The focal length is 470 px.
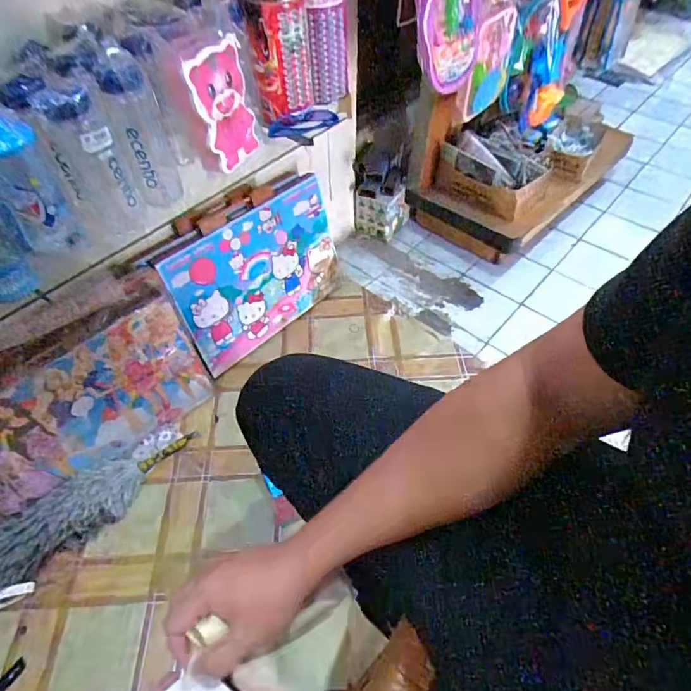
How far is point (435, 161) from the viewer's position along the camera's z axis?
1.401 meters

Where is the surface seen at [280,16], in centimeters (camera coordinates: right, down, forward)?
(-10.7, -53.8, 76.0)

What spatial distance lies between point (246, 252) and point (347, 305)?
38.1cm

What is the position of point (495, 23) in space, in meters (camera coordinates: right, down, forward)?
(0.345, -0.740, 1.068)

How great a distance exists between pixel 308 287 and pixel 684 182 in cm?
153.1

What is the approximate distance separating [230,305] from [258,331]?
120 mm

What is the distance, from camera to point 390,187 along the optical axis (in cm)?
151.4

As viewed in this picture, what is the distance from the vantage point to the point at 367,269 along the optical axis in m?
1.481

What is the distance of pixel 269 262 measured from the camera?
1204 mm

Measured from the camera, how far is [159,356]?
3.327ft

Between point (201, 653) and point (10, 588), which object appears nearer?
point (201, 653)

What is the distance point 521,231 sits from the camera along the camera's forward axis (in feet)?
4.626

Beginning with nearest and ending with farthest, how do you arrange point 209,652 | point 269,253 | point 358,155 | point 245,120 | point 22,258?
point 209,652 → point 22,258 → point 245,120 → point 269,253 → point 358,155

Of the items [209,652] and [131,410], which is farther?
[131,410]

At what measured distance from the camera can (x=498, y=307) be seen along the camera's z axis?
4.528 ft

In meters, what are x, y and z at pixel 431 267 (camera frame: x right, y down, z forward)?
(0.279, -0.250, 1.501)

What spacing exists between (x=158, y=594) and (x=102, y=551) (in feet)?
0.506

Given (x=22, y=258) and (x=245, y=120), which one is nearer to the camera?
(x=22, y=258)

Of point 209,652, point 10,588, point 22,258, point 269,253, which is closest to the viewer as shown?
point 209,652

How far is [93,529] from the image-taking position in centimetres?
96.2

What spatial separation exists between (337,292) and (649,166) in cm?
137.5

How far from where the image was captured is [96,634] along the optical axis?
877mm

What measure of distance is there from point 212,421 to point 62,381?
0.355m
